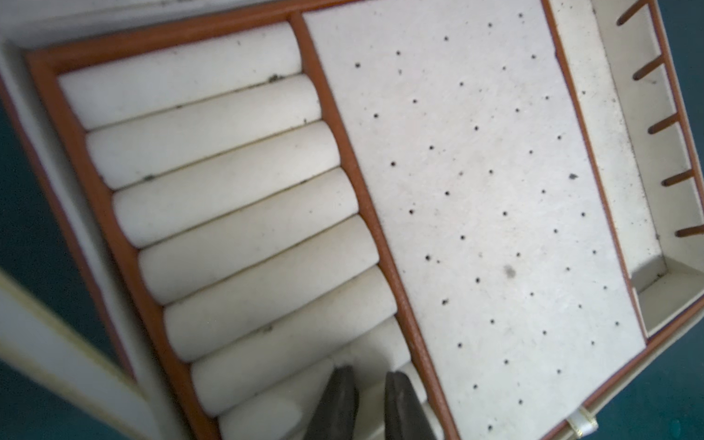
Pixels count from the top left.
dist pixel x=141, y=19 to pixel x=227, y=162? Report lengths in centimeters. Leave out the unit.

3.7

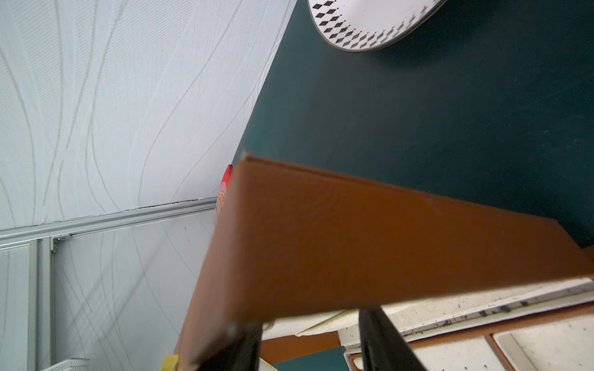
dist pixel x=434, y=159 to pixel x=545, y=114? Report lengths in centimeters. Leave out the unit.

7.9

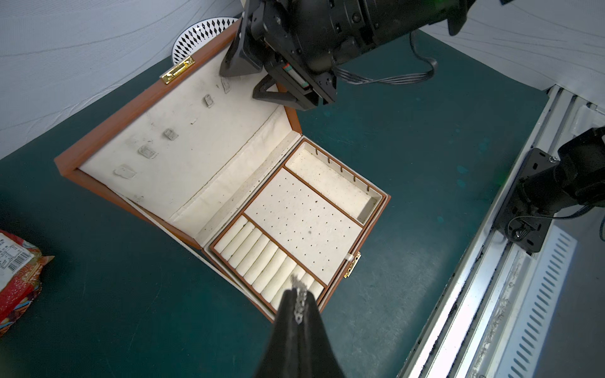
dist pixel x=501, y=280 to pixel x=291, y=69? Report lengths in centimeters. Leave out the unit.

43.2

